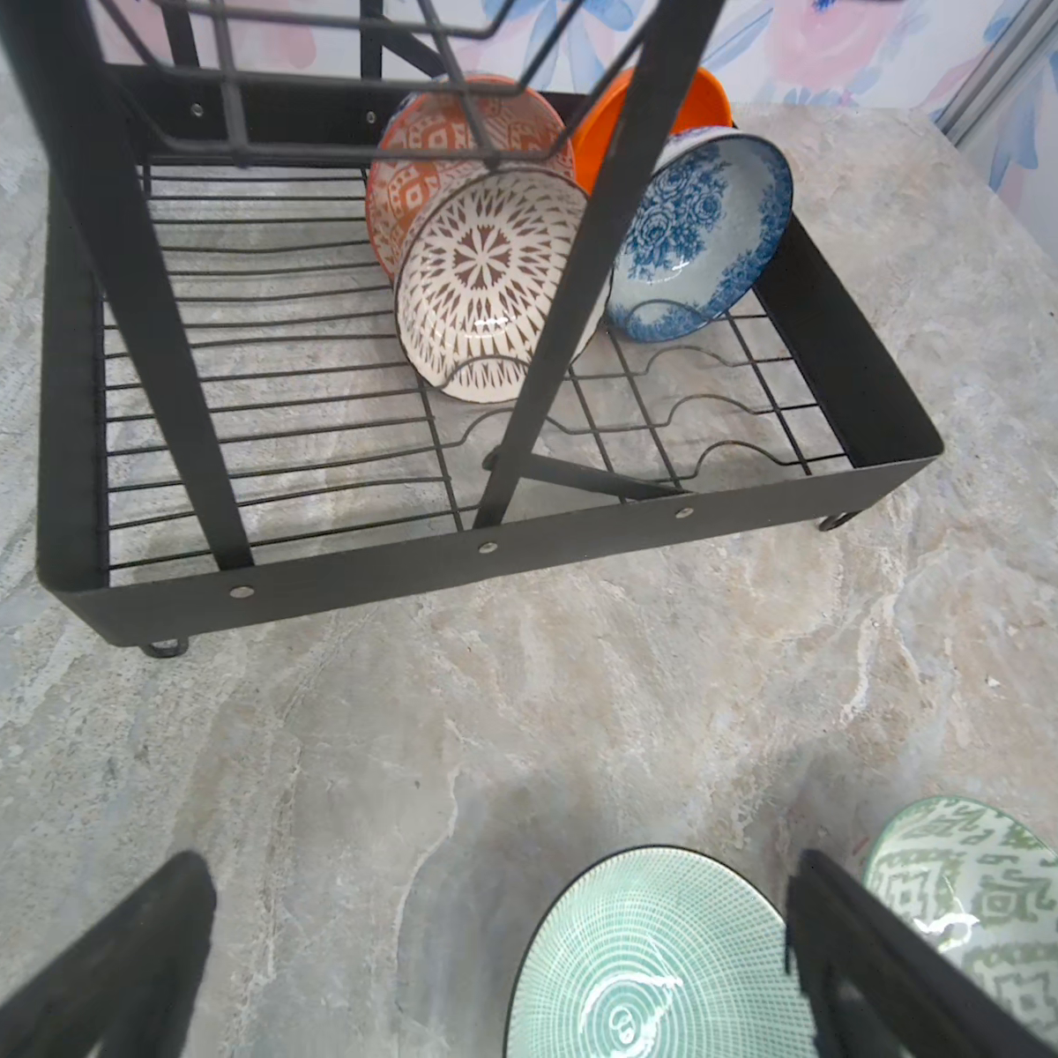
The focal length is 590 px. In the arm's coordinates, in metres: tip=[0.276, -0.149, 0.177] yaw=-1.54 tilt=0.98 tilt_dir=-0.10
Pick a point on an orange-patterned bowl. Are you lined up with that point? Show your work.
Orange-patterned bowl: at (523, 122)
Where the gripper would land, going straight down: (413, 890)
Error right in the image ≈ 0.027 m
Error up in the image ≈ 0.317 m
Image right, in the arm's axes = (cos(yaw), sin(yaw)) = (cos(-1.54), sin(-1.54)) = (0.031, -1.000)
Image up, in the arm's axes = (-sin(yaw), cos(yaw)) = (1.000, 0.031)
Move = error right × image right + error up × image up = 0.027 × (0.031, -1.000) + 0.317 × (1.000, 0.031) = (0.318, -0.017) m
New position = tip + move = (0.276, -0.149) + (0.318, -0.017) = (0.594, -0.166) m
Distance to move = √(0.318² + (-0.017)²) = 0.318 m
Lined up (within 0.02 m)? 0.318 ≥ 0.02, so no
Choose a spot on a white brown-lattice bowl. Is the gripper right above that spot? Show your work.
White brown-lattice bowl: at (493, 244)
Where the gripper would land, going straight down: (413, 890)
Error right in the image ≈ 0.019 m
Error up in the image ≈ 0.283 m
Image right, in the arm's axes = (cos(yaw), sin(yaw)) = (cos(-1.54), sin(-1.54)) = (0.031, -1.000)
Image up, in the arm's axes = (-sin(yaw), cos(yaw)) = (1.000, 0.031)
Move = error right × image right + error up × image up = 0.019 × (0.031, -1.000) + 0.283 × (1.000, 0.031) = (0.284, -0.010) m
New position = tip + move = (0.276, -0.149) + (0.284, -0.010) = (0.560, -0.159) m
Distance to move = √(0.284² + (-0.010)²) = 0.284 m
Lined up (within 0.02 m)? 0.284 ≥ 0.02, so no
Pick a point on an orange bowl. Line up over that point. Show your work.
Orange bowl: at (704, 108)
Where the gripper would land, going straight down: (413, 890)
Error right in the image ≈ 0.144 m
Error up in the image ≈ 0.391 m
Image right, in the arm's axes = (cos(yaw), sin(yaw)) = (cos(-1.54), sin(-1.54)) = (0.031, -1.000)
Image up, in the arm's axes = (-sin(yaw), cos(yaw)) = (1.000, 0.031)
Move = error right × image right + error up × image up = 0.144 × (0.031, -1.000) + 0.391 × (1.000, 0.031) = (0.395, -0.132) m
New position = tip + move = (0.276, -0.149) + (0.395, -0.132) = (0.671, -0.281) m
Distance to move = √(0.395² + (-0.132)²) = 0.416 m
Lined up before moving (within 0.02 m)? 0.416 ≥ 0.02, so no
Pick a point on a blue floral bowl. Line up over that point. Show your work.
Blue floral bowl: at (711, 218)
Where the gripper would land, going straight down: (413, 890)
Error right in the image ≈ 0.161 m
Error up in the image ≈ 0.349 m
Image right, in the arm's axes = (cos(yaw), sin(yaw)) = (cos(-1.54), sin(-1.54)) = (0.031, -1.000)
Image up, in the arm's axes = (-sin(yaw), cos(yaw)) = (1.000, 0.031)
Move = error right × image right + error up × image up = 0.161 × (0.031, -1.000) + 0.349 × (1.000, 0.031) = (0.354, -0.150) m
New position = tip + move = (0.276, -0.149) + (0.354, -0.150) = (0.630, -0.299) m
Distance to move = √(0.354² + (-0.150)²) = 0.384 m
Lined up before moving (within 0.02 m)? 0.384 ≥ 0.02, so no
